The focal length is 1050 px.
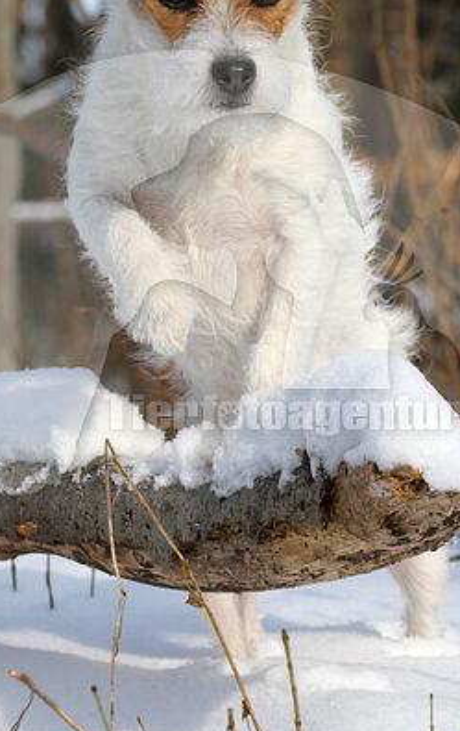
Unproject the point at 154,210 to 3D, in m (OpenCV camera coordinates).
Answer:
(-0.18, -0.37, 2.52)

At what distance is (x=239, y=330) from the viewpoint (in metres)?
2.52

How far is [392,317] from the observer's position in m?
2.81

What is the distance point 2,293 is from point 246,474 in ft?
9.83

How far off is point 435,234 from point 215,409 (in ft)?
5.36

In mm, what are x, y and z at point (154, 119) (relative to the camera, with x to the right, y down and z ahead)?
(-170, -551, 2339)

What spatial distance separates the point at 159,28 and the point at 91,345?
1.05 metres

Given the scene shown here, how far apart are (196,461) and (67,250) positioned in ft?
3.37

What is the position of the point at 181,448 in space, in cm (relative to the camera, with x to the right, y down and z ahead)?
(-9, 16, 209)

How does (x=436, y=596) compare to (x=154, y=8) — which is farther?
(x=436, y=596)

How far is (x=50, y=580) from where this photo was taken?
3.24 meters

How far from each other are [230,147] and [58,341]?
150 cm

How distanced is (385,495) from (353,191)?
112cm

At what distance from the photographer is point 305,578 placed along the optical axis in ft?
6.77

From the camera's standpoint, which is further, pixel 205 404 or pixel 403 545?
pixel 205 404

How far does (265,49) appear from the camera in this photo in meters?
2.22

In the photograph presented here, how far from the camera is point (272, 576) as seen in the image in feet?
6.72

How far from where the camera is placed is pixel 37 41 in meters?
10.7

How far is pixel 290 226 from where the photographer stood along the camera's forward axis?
2453 millimetres

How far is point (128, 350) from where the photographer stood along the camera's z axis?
8.35 ft

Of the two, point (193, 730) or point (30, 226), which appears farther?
point (30, 226)

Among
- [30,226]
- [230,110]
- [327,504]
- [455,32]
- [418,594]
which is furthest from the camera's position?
[455,32]

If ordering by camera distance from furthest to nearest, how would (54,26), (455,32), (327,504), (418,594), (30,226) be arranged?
1. (455,32)
2. (54,26)
3. (30,226)
4. (418,594)
5. (327,504)
